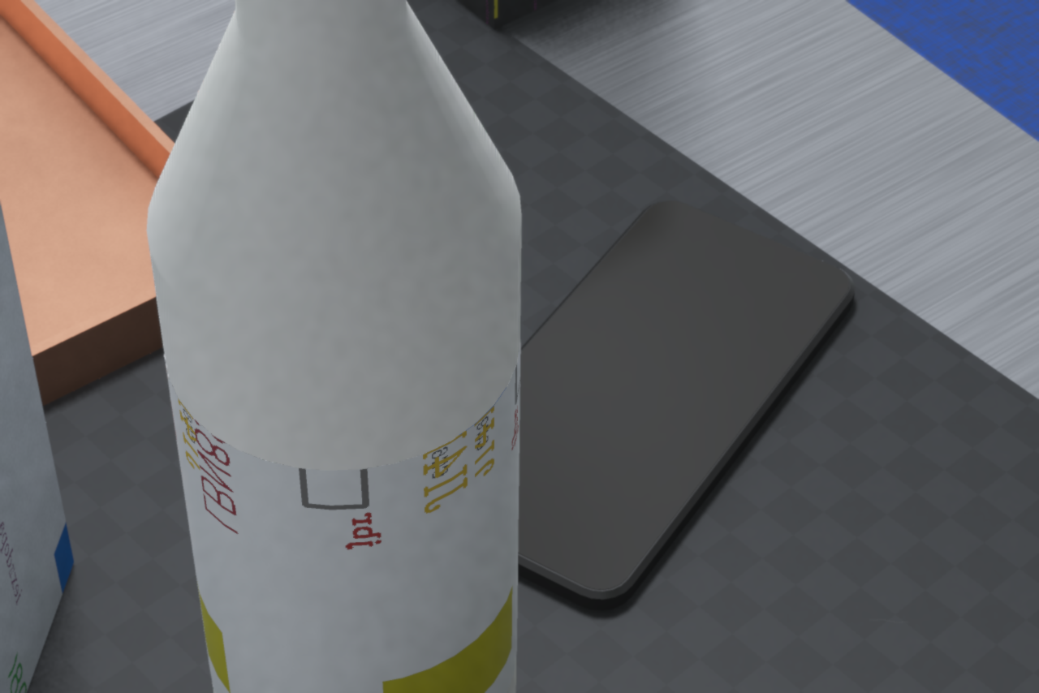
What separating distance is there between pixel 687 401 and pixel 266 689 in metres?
0.191

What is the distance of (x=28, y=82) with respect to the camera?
78.8 centimetres

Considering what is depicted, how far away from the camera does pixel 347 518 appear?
483 millimetres

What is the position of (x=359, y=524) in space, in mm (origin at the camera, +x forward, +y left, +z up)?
(484, 33, -37)

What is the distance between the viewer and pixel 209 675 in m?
0.620

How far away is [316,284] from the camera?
44.1cm

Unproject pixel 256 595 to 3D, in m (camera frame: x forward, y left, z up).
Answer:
(0.509, 0.058, -0.055)

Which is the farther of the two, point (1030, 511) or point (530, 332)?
point (530, 332)

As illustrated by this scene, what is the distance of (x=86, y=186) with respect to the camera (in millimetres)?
751

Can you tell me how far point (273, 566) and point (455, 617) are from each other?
4.6 cm

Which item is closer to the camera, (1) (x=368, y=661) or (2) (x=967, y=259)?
(1) (x=368, y=661)

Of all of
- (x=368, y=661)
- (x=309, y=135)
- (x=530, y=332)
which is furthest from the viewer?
(x=530, y=332)

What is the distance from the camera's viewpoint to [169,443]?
67.8 centimetres

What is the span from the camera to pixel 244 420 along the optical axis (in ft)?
1.534

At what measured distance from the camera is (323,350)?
447mm

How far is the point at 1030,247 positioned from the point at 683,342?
0.125m

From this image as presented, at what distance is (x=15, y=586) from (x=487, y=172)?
0.206 m

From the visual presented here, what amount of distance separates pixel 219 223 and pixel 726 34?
403mm

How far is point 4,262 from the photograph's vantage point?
55.7 centimetres

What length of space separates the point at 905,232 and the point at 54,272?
269 mm

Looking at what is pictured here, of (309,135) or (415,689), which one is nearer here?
(309,135)

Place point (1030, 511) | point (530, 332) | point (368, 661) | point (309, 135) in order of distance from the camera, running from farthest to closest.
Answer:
point (530, 332)
point (1030, 511)
point (368, 661)
point (309, 135)

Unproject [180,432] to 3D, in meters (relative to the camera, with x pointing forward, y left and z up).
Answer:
(0.496, 0.072, -0.018)
